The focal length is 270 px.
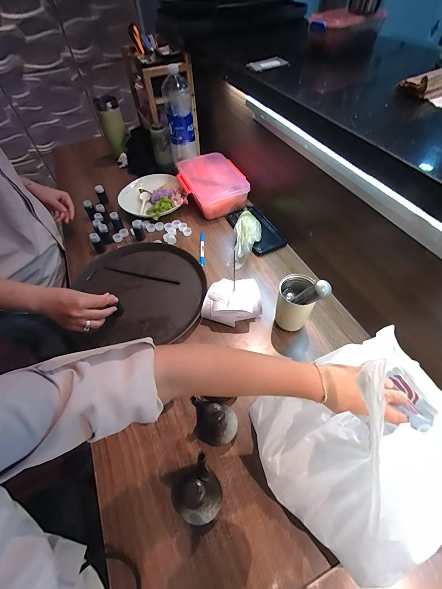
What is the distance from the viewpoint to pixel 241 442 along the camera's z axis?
46.9 cm

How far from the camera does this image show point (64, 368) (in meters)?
0.226

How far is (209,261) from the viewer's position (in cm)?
74.6

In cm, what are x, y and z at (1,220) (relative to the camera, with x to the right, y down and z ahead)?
(-45.0, -15.2, 54.7)

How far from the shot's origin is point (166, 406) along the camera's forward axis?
509 millimetres

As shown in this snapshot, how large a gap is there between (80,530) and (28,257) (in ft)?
1.790

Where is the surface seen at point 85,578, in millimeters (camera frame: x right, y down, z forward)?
(-170, 357, 335)

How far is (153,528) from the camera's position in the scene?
406mm

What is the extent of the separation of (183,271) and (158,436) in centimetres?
38.7

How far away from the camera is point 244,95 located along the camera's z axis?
0.668m

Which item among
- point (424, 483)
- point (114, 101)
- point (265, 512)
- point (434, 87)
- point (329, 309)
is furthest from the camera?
point (114, 101)

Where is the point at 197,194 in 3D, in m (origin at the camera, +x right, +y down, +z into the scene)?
(-0.071, -0.305, 0.808)

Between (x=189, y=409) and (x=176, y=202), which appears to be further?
(x=176, y=202)

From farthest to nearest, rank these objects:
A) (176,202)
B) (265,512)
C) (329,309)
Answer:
(176,202)
(329,309)
(265,512)

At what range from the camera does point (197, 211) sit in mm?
846

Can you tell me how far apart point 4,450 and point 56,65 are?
7.205 feet

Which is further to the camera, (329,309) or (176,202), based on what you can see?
(176,202)

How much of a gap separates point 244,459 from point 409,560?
0.231 meters

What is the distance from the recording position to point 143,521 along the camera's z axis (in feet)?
1.350

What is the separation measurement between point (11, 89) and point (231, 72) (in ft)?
4.013

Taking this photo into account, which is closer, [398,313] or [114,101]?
[398,313]

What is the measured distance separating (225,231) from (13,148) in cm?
174.6

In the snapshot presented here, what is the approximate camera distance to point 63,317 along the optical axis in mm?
517
